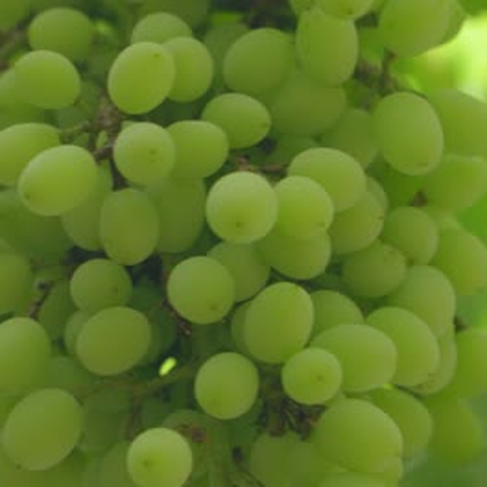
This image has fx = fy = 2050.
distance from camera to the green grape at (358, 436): 40cm
